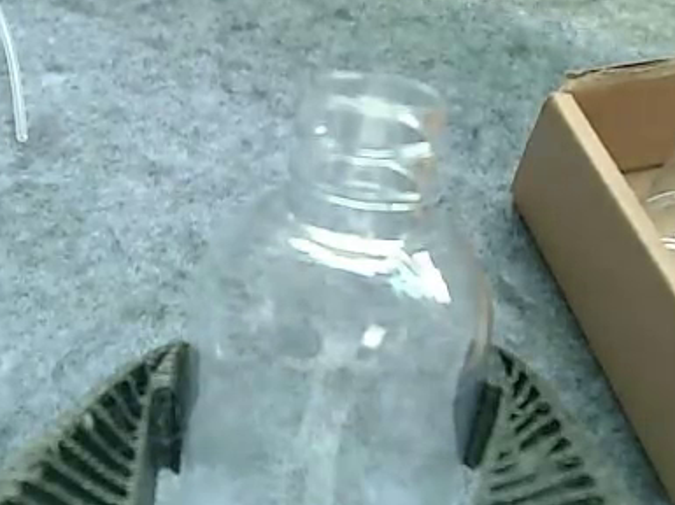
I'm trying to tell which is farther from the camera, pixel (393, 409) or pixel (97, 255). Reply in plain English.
Pixel (97, 255), I'd say.
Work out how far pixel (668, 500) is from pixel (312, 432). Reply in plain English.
Around 4.0 inches, point to point.
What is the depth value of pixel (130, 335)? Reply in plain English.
7.5 inches from the camera.
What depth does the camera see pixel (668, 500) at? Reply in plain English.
It's about 7.2 inches away.
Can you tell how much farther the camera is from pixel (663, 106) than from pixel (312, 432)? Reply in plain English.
3.6 inches.
